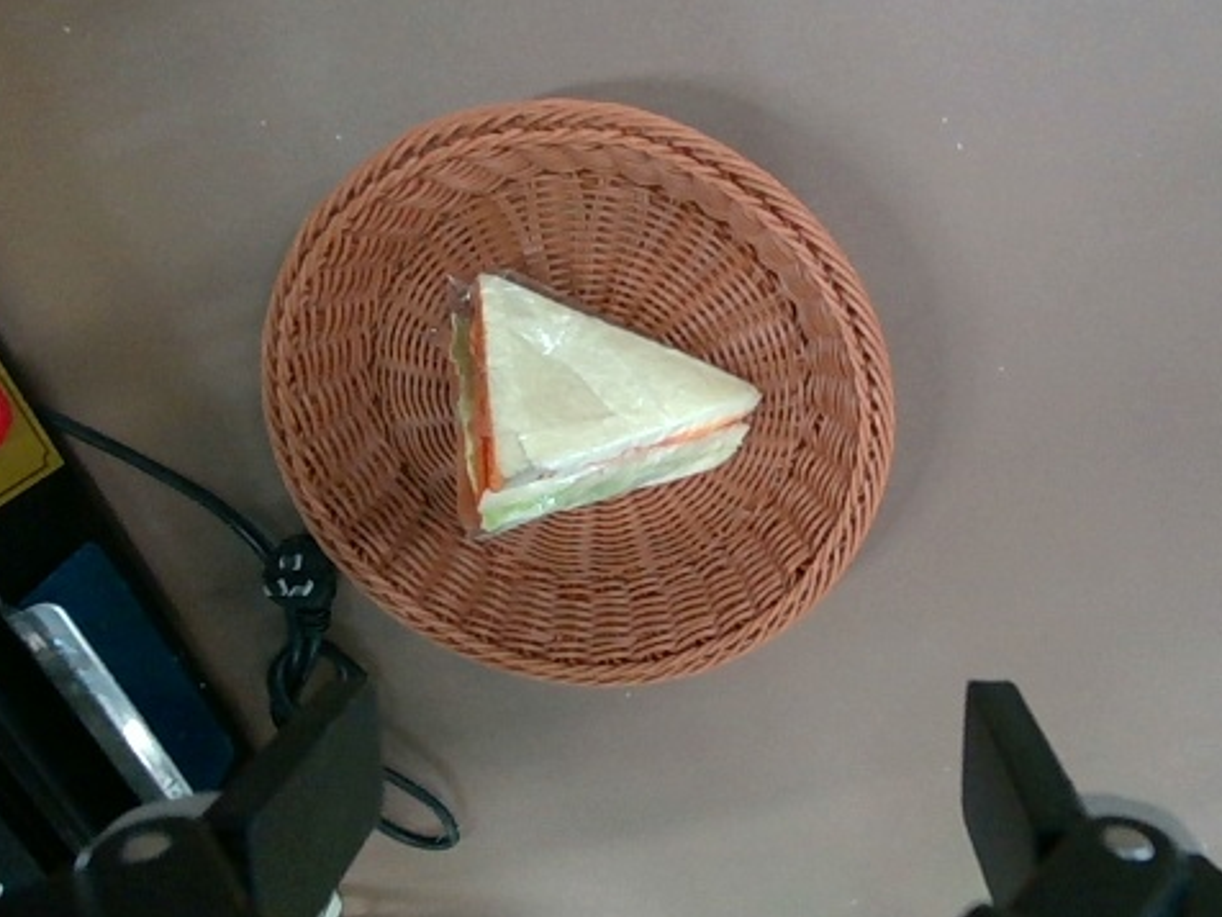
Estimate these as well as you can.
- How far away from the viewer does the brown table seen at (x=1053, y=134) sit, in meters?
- I'd say 0.460 m.
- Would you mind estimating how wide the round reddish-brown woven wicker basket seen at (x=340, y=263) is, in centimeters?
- My estimate is 29.1 cm.
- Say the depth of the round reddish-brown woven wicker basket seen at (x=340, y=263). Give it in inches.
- It's roughly 17.7 in from the lens.
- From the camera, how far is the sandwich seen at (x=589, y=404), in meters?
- The sandwich seen at (x=589, y=404) sits about 0.423 m away.
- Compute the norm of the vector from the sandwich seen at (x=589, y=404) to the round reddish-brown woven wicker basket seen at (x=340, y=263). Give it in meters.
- roughly 0.136 m
